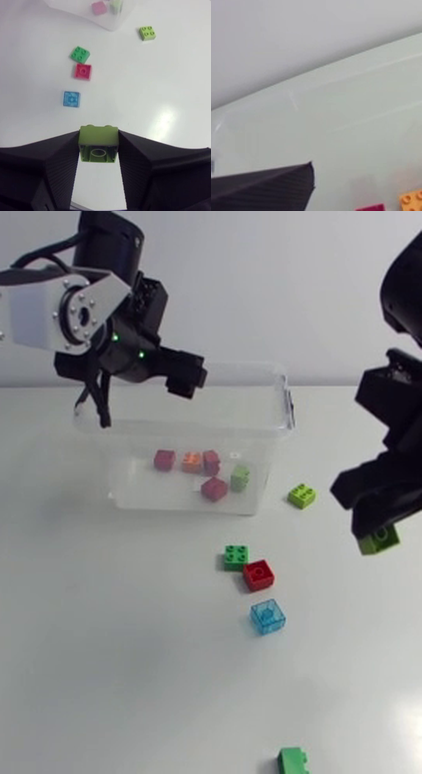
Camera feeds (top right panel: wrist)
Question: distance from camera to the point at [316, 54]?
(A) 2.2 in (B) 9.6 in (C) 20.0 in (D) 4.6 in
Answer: (C)

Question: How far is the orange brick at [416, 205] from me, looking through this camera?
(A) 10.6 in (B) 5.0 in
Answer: (A)

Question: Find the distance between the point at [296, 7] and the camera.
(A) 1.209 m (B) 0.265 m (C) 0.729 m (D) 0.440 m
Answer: (D)

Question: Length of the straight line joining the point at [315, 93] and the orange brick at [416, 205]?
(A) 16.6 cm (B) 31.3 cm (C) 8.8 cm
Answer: (A)

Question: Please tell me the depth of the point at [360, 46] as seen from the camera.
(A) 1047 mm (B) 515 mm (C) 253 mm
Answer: (B)

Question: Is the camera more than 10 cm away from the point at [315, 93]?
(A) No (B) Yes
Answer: (B)

